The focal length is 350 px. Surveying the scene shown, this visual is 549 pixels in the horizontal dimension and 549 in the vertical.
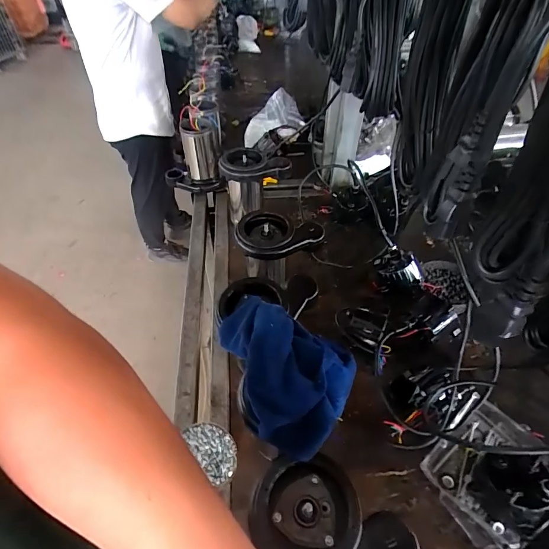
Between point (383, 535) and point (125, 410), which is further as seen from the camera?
point (383, 535)

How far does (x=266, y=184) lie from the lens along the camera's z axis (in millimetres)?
1082

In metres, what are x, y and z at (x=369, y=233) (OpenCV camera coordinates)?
(0.246, -0.107, 0.908)

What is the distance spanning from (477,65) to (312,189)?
2.440 ft

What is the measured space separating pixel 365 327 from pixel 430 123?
0.355m

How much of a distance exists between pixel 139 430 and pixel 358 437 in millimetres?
465

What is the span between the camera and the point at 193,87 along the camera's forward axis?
1.193m

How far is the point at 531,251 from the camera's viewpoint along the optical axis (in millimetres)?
342

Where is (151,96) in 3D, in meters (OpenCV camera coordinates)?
(-0.441, -0.638, 1.254)

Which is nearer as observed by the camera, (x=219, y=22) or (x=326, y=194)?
(x=326, y=194)

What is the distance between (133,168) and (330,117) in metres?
0.877

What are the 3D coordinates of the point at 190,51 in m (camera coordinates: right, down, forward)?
(-0.351, -0.936, 1.469)

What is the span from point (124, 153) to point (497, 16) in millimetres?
1393

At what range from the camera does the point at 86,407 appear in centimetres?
21.8

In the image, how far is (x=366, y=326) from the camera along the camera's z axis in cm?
65.0

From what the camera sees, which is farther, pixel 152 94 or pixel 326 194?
pixel 152 94

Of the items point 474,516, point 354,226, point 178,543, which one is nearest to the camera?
point 178,543

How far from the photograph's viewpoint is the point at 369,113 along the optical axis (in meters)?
0.644

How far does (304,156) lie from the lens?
48.30 inches

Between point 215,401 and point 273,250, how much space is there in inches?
11.29

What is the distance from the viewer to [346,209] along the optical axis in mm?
944

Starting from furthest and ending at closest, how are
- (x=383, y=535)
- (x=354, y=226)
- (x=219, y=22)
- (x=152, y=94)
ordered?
(x=219, y=22)
(x=152, y=94)
(x=354, y=226)
(x=383, y=535)

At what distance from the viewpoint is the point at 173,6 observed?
1.005 meters
